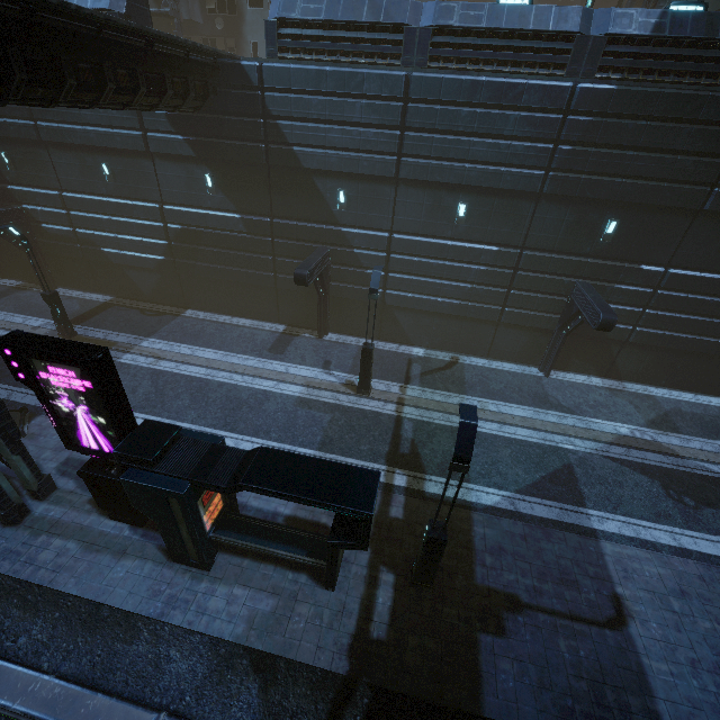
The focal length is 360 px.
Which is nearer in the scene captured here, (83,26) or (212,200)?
(83,26)

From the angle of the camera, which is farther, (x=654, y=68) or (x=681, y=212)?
(x=681, y=212)

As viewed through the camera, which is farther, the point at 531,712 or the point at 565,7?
the point at 565,7

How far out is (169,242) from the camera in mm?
19766

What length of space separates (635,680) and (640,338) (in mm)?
14042

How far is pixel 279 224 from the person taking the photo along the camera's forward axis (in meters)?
17.8

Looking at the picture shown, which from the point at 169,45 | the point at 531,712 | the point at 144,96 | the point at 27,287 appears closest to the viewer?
the point at 531,712

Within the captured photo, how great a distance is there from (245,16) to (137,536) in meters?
32.4

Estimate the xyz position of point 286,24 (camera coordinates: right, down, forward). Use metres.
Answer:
(-2.87, -13.09, 14.03)

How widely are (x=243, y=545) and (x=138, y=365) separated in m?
11.6

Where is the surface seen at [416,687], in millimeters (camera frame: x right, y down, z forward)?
(1270, 7330, 8047)

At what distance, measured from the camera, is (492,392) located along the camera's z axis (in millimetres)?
17172

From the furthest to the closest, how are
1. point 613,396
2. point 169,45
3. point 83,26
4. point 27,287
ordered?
1. point 27,287
2. point 613,396
3. point 169,45
4. point 83,26

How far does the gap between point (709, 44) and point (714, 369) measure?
13.4 metres

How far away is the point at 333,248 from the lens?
58.7 ft

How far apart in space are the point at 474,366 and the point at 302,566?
1289 cm

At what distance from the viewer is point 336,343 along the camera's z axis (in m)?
19.8

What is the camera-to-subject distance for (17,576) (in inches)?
368

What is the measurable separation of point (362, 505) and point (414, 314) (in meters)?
13.2

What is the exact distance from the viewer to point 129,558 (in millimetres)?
9883

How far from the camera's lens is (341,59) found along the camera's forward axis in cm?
1415

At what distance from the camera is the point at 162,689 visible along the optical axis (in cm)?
845

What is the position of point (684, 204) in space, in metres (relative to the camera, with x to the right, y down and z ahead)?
(12.64, -6.07, 14.02)
